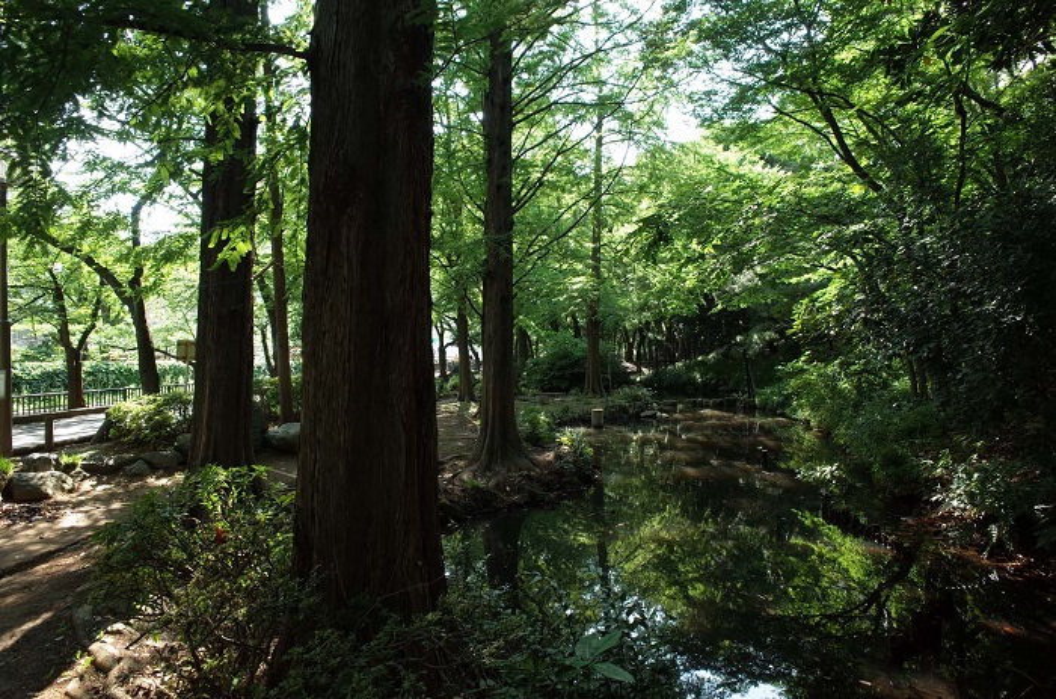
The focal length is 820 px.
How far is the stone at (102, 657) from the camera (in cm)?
390.0
